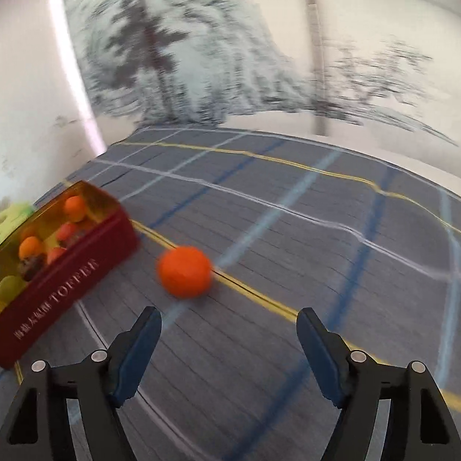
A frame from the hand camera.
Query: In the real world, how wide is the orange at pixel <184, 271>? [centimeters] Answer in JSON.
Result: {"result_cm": 4.0}
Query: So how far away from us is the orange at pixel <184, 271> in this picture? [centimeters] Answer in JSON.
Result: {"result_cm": 16.0}
